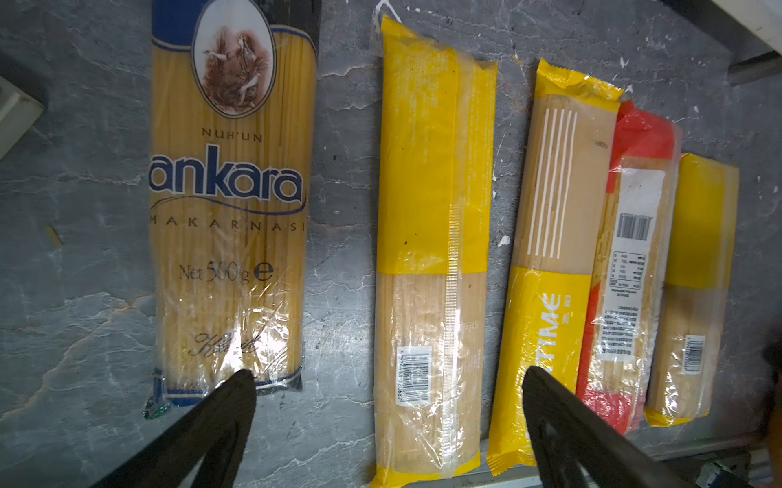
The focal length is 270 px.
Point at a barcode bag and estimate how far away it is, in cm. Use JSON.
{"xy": [707, 194], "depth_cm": 28.1}
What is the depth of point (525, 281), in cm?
21.8
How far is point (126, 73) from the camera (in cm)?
14.7
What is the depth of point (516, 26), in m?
0.222
